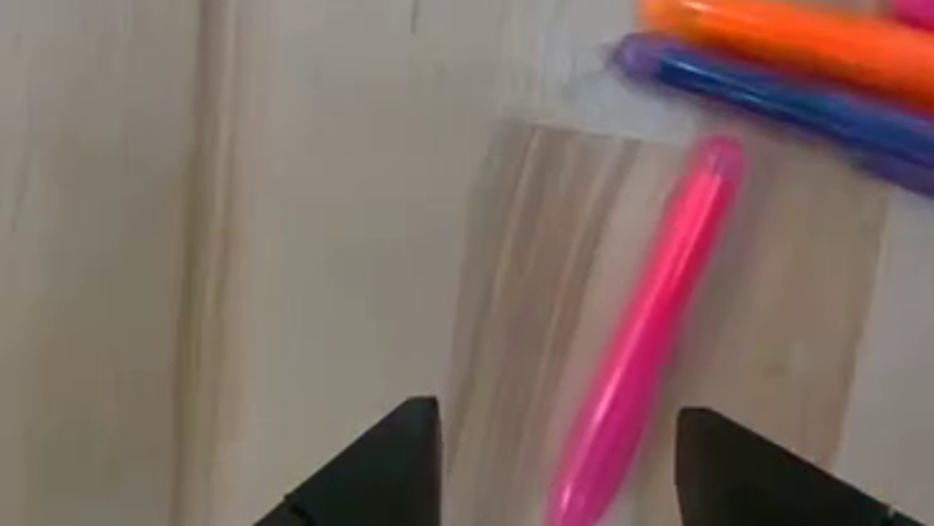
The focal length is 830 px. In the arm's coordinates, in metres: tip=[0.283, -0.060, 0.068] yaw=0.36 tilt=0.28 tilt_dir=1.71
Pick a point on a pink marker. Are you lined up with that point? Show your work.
Pink marker: pixel (608, 427)
Where the gripper would land: (524, 363)
Gap right in the image ~ 0.017 m
Gap up in the image ~ -0.013 m
Image right, in the arm's axes = (cos(yaw), sin(yaw)) = (cos(0.36), sin(0.36)) = (0.936, 0.352)
Image up, in the arm's axes = (-sin(yaw), cos(yaw)) = (-0.352, 0.936)
Move = gap right * image right + gap up * image up = 0.017 * (0.936, 0.352) + (-0.013) * (-0.352, 0.936) = (0.020, -0.006) m
Target = tip + move = (0.283, -0.060) + (0.020, -0.006) = (0.303, -0.066) m
Distance to move = sqrt(0.020**2 + (-0.006)**2) = 0.021 m
Lined up (within 0.02 m)? 0.021 >= 0.02, so no
